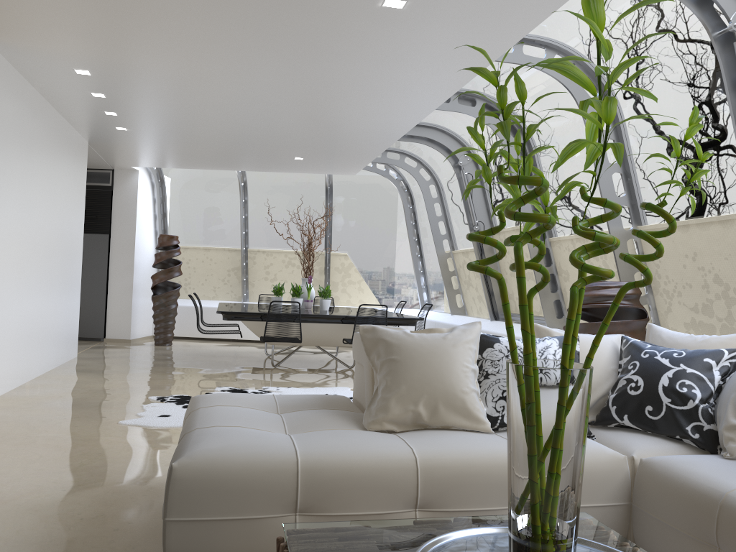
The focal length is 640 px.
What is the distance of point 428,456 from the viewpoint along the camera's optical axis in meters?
2.48

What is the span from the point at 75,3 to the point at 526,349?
13.4 ft

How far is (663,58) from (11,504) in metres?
5.07

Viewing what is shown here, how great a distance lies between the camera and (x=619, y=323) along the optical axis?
4.52m

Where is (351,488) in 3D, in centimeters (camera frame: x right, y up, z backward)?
(-6, -79, -236)

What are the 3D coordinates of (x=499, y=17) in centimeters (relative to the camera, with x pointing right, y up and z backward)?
(86, 169, -416)

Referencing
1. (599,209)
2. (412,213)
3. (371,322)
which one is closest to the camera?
(599,209)

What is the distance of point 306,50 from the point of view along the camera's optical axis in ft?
16.1

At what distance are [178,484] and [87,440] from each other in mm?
2393

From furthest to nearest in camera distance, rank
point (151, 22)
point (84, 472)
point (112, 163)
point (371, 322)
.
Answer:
point (112, 163) > point (371, 322) > point (151, 22) > point (84, 472)

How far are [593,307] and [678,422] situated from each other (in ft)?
7.67

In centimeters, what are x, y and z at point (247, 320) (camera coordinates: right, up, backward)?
(-139, -52, -738)

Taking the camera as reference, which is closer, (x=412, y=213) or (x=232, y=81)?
(x=232, y=81)

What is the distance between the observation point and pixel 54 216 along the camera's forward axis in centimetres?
716

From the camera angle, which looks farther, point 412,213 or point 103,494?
point 412,213

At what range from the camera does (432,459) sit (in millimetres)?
2469

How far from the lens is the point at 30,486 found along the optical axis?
10.8 ft

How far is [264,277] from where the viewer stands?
1197cm

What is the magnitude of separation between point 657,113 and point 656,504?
3579mm

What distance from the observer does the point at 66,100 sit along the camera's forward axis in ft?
21.6

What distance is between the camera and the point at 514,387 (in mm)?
1491

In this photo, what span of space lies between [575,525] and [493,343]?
1652mm

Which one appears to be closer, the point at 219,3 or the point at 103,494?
the point at 103,494
